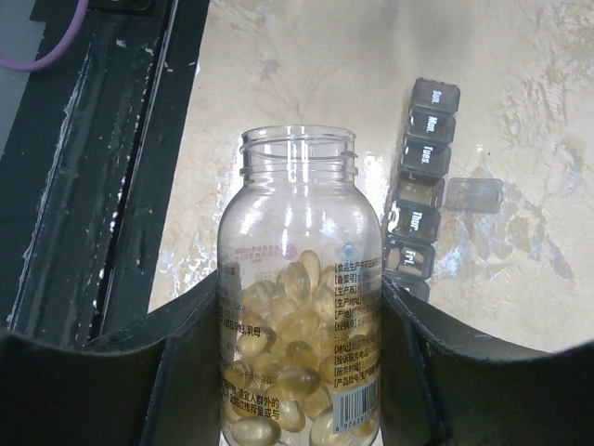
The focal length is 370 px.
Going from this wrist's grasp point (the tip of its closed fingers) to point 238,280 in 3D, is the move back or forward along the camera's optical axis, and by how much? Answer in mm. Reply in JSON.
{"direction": "back", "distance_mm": 48}

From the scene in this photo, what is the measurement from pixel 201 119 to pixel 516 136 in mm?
282

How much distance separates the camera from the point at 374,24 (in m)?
0.35

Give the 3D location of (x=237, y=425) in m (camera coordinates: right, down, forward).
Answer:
(-0.018, 0.053, 0.098)

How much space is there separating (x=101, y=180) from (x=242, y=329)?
0.27 m

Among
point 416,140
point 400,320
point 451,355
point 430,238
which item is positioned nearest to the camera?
point 451,355

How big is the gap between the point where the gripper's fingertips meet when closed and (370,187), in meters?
0.18

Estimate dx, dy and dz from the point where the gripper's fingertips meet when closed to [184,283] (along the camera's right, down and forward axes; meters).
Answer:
(-0.095, 0.027, 0.144)

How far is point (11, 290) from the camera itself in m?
0.28

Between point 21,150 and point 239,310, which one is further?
point 21,150

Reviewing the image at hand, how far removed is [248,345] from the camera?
3.85 inches

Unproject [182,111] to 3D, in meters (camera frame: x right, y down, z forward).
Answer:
(-0.112, -0.107, 0.333)

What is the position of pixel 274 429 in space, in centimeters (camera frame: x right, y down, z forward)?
(-0.8, 5.2, 9.4)

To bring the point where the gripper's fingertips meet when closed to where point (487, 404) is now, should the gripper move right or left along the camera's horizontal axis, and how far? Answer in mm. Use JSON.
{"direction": "right", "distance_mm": 30}

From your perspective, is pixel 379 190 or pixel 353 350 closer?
pixel 353 350

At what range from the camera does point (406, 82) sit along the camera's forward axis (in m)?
0.34

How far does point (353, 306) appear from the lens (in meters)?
0.10

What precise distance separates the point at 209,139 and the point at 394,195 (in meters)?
0.17

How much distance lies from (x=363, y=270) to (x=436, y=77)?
0.30 meters

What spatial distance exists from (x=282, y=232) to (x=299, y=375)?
0.123 feet

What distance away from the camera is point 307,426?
0.312 feet

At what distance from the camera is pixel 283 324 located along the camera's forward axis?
0.10 metres

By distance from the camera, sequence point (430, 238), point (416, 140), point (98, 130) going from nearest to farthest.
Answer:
1. point (430, 238)
2. point (416, 140)
3. point (98, 130)

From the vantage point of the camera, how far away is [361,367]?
0.328 ft

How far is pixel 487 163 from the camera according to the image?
1.036 feet

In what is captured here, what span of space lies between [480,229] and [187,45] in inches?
12.52

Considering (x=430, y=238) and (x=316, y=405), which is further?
(x=430, y=238)
